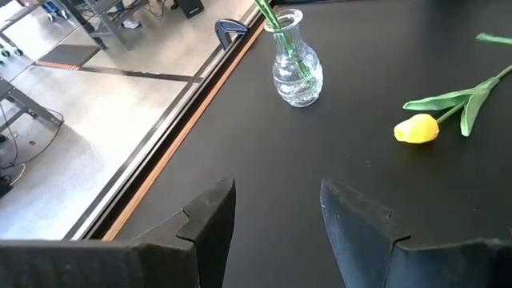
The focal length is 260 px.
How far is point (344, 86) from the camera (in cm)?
40.3
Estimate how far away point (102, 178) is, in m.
1.884
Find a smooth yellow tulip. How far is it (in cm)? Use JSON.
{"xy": [417, 131], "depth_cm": 29.4}
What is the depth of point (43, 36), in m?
4.387
